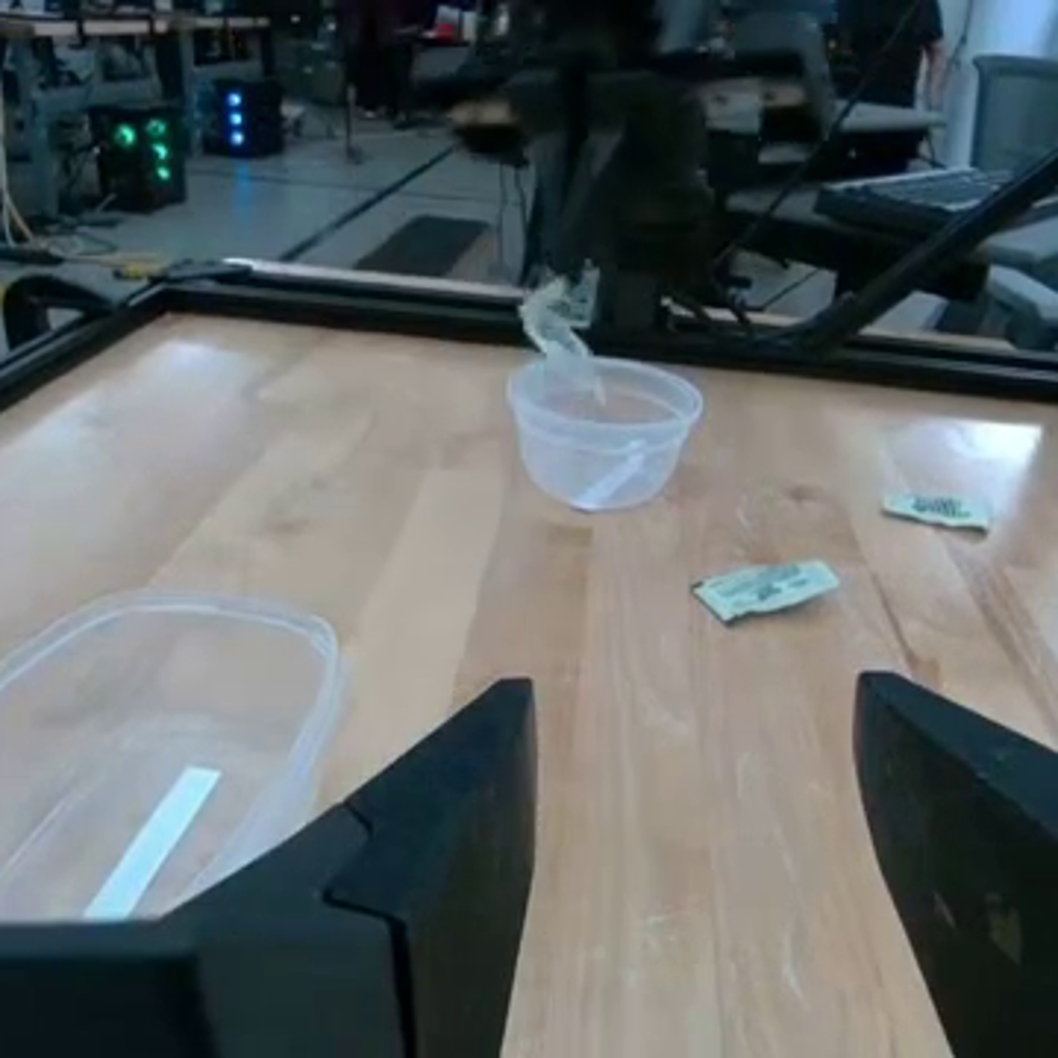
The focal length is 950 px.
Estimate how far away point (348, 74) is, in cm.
454.3
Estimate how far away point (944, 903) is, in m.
0.084
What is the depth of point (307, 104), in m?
4.585
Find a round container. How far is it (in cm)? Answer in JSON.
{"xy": [603, 445], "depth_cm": 49.5}
